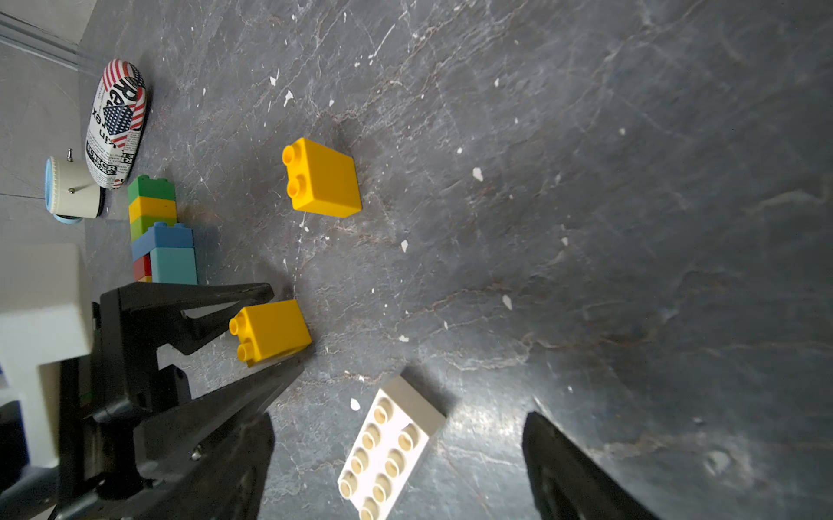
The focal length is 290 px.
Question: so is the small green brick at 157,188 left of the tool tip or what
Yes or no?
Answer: Yes.

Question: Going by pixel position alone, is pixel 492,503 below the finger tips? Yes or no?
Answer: Yes.

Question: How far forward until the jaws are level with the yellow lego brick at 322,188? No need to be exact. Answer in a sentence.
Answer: Counting only the direction the gripper points, the yellow lego brick at 322,188 is ahead of the jaw tips by 9cm.

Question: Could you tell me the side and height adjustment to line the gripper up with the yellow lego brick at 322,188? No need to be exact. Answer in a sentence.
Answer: Relative to where the gripper currently aims, the yellow lego brick at 322,188 lies 4cm left and 5cm up.

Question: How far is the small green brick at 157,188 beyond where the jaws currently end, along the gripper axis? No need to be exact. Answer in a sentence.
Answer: Along where the gripper points, the separation between its tips and the small green brick at 157,188 is 24cm.

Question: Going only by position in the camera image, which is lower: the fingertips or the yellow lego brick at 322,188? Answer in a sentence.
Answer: In the camera image, the fingertips appear lower than the yellow lego brick at 322,188.

